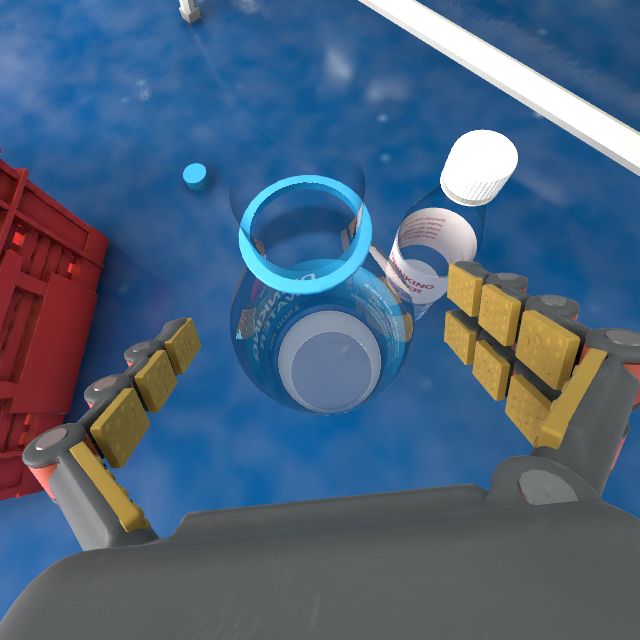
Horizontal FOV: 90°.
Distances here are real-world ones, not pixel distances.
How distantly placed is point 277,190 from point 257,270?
2.5cm

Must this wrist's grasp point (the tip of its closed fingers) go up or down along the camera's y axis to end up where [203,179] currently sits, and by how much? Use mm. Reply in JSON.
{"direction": "up", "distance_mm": 194}

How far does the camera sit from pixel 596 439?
6.2 centimetres

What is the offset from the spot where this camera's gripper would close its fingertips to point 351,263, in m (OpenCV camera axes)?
(0.007, -0.012, -0.092)

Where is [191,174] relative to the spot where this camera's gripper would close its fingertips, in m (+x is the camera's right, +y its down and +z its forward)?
(-0.179, -0.202, 0.274)

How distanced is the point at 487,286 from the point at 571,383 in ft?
0.203

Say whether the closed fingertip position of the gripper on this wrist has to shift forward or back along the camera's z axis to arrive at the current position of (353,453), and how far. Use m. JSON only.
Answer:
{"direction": "forward", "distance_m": 0.175}

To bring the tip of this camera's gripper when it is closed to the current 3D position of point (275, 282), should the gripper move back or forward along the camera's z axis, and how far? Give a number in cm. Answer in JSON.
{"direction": "back", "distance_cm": 9.3}

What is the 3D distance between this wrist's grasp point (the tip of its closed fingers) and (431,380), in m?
0.240

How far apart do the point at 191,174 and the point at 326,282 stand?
453 mm

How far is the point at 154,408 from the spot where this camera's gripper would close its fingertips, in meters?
0.087

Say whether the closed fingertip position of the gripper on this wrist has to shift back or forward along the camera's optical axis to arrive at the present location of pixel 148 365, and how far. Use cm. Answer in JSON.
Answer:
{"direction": "back", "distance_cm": 4.3}

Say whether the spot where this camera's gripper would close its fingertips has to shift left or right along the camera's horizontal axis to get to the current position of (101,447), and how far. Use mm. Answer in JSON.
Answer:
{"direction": "left", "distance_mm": 69}

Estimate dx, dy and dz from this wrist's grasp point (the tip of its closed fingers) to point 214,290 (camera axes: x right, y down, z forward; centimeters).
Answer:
(-13.6, -3.7, 23.9)

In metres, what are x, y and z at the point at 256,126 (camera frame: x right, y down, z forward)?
(-0.096, -0.293, 0.481)

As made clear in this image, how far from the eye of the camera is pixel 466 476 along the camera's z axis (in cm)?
33.1

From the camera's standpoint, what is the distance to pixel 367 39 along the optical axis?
520mm

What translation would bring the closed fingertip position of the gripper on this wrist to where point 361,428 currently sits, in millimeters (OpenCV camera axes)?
(46, 121, 182)

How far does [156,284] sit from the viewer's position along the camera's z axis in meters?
0.416

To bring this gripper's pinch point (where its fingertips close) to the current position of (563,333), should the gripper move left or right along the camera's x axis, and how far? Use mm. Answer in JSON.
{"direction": "right", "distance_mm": 69}
